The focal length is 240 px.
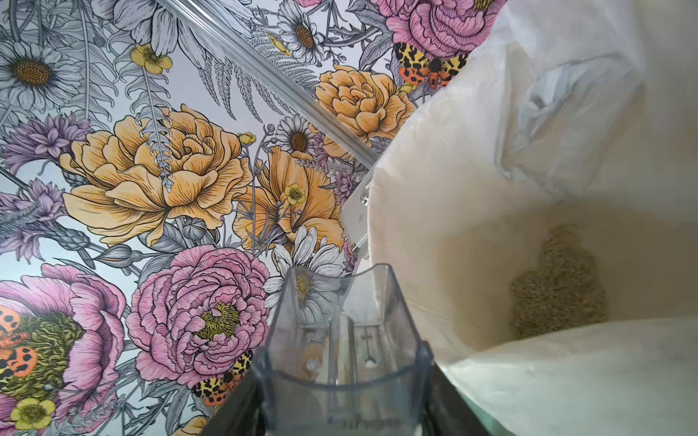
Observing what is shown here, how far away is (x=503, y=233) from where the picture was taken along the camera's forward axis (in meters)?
0.326

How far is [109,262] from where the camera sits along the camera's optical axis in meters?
0.511

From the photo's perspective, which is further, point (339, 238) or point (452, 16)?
point (339, 238)

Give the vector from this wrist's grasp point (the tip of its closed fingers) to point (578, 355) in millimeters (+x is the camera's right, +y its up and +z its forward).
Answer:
(103, -2, 12)

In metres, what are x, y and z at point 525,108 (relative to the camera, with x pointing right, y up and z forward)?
(0.176, 0.106, 0.234)

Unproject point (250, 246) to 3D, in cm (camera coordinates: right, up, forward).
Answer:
(-24.5, -4.6, 65.0)

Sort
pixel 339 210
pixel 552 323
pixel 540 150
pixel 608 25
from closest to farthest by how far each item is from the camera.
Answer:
pixel 608 25
pixel 540 150
pixel 552 323
pixel 339 210

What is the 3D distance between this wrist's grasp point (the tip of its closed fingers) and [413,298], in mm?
155

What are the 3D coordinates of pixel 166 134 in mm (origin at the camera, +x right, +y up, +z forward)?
(-396, 196, 549)

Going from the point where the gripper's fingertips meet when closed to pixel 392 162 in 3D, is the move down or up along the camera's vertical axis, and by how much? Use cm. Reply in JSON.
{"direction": "up", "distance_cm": 12.4}

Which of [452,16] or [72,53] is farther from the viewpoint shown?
[72,53]

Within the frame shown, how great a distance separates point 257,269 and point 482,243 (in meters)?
0.542

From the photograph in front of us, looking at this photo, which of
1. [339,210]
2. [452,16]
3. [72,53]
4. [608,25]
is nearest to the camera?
[608,25]

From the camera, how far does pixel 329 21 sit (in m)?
0.456

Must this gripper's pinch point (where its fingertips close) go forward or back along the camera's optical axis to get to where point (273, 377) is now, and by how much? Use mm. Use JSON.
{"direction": "back", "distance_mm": 22}

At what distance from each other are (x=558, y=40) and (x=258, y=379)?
0.281 meters

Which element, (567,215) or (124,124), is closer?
(567,215)

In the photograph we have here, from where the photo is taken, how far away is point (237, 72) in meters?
0.615

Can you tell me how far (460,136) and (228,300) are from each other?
616mm

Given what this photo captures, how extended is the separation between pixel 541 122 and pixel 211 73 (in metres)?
0.668

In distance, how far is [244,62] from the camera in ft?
2.018

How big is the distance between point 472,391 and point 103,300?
0.684 meters

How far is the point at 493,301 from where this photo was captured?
319 millimetres

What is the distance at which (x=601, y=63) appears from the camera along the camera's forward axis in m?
0.177

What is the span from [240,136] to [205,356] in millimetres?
523

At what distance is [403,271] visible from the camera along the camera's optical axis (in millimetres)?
248

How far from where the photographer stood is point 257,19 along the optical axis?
1.701 ft
